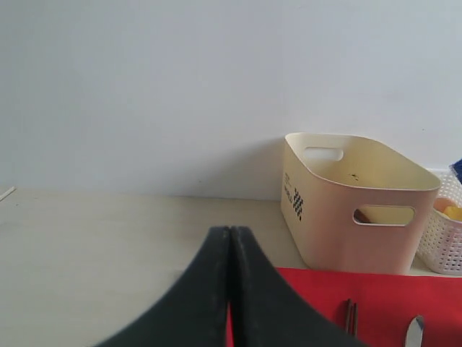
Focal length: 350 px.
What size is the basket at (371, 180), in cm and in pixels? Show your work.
Physical size ≈ 22.7 cm
Opposite edges: (281, 198), (431, 209)
Size in pixels = sqrt((431 - 281)^2 + (209 - 198)^2) = 150 px
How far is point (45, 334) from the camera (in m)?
0.363
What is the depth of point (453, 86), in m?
0.611
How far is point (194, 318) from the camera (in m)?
0.066
